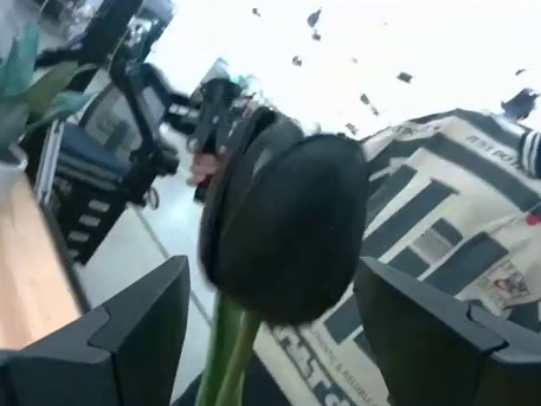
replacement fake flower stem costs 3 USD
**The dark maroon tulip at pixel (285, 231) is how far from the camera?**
It's about 10.4 centimetres away.

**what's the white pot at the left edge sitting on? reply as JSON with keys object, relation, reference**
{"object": "white pot", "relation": "on", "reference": "wooden surface"}

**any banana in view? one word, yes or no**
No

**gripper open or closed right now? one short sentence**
The gripper is open.

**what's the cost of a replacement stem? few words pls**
3 USD

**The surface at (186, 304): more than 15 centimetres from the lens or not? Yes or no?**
no

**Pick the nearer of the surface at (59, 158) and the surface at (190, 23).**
The surface at (59, 158) is closest.

